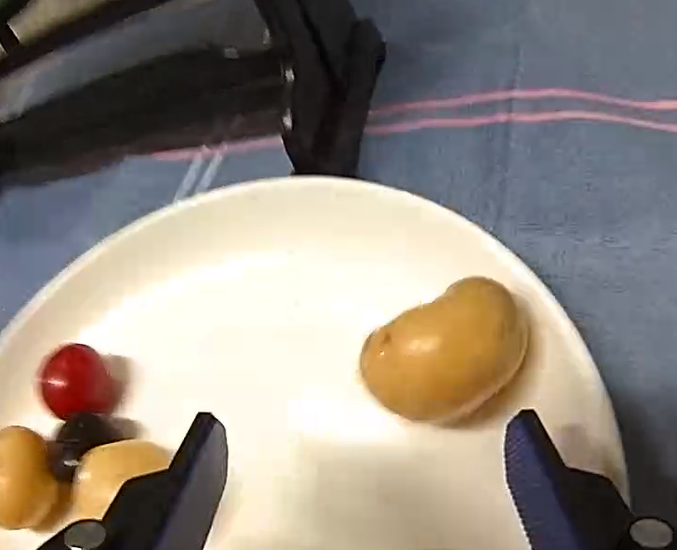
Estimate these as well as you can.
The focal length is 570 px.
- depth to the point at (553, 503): 83 mm
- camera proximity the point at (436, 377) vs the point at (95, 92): the point at (436, 377)
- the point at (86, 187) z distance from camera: 337 mm
